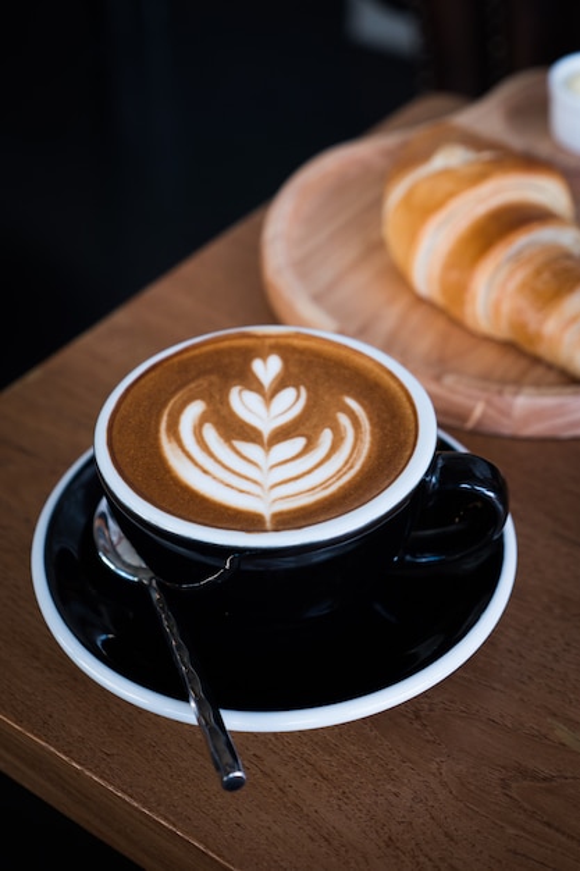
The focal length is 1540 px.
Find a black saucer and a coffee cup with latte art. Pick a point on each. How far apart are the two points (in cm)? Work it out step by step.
Black saucer: pixel (262, 656), depth ≈ 47.8 cm
Coffee cup with latte art: pixel (284, 468), depth ≈ 47.8 cm
Gap across the image ≈ 5.9 cm
Depth gap = 47.8 - 47.8 = 0.0 cm
Distance = sqrt(gap across the image^2 + depth gap^2) = sqrt(5.9^2 + 0.0^2) = 5.9 cm
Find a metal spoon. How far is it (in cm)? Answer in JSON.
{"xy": [191, 676], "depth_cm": 45.7}
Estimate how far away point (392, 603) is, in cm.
49.6
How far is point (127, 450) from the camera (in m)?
0.479
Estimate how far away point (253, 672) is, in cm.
46.9
